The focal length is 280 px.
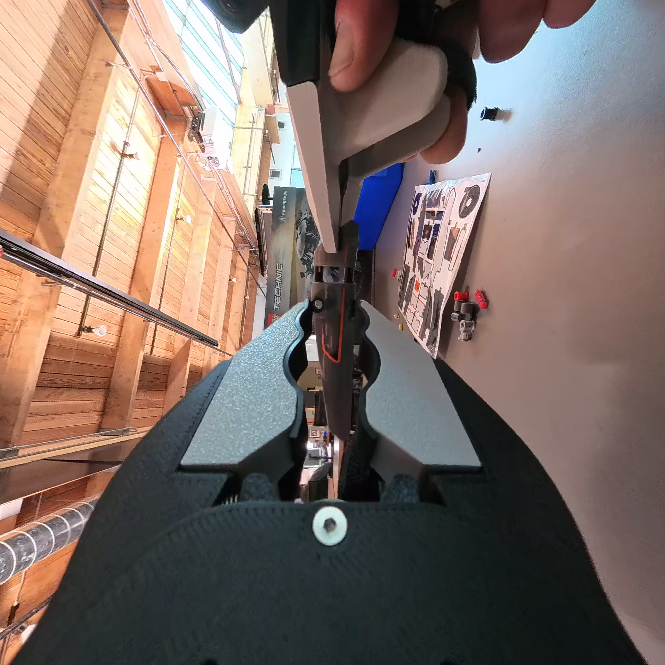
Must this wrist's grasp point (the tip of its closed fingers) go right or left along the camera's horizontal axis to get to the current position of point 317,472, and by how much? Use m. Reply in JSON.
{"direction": "left", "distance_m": 0.195}

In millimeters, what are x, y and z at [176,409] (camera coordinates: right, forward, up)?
(-42, 76, -21)

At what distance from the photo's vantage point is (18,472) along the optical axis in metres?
1.77

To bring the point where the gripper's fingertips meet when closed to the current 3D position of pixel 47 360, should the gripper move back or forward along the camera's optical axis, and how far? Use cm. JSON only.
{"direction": "forward", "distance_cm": 244.7}

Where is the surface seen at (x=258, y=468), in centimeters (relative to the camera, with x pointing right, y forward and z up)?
(-1.7, 6.5, -3.2)

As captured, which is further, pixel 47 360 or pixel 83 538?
pixel 47 360

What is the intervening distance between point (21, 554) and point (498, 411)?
2.79m

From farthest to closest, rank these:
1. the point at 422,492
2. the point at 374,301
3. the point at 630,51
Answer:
the point at 374,301
the point at 630,51
the point at 422,492

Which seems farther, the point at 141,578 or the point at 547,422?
the point at 547,422

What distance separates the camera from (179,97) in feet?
13.14

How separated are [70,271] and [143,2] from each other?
10.410ft

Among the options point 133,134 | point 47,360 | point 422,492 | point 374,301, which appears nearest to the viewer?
point 422,492

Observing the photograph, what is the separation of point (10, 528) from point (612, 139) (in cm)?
342.3

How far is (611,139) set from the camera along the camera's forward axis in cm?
10.7

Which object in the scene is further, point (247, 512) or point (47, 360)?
point (47, 360)

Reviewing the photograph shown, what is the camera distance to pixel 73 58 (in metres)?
2.73

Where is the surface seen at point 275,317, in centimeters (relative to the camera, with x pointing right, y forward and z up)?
(-14.1, 68.6, 3.6)

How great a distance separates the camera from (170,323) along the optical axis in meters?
3.86

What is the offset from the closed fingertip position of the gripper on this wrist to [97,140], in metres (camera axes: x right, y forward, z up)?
(-2.298, 2.577, 1.859)

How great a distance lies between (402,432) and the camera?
0.07m

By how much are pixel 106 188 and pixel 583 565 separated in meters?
4.43

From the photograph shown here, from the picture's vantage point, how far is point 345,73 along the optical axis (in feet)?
0.32

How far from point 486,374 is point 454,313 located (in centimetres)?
5.3

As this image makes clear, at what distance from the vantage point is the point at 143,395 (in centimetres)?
402.8

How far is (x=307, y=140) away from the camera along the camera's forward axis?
0.11 meters

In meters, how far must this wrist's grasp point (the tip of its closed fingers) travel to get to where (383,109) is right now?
0.09

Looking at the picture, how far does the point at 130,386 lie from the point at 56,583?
1.98 metres
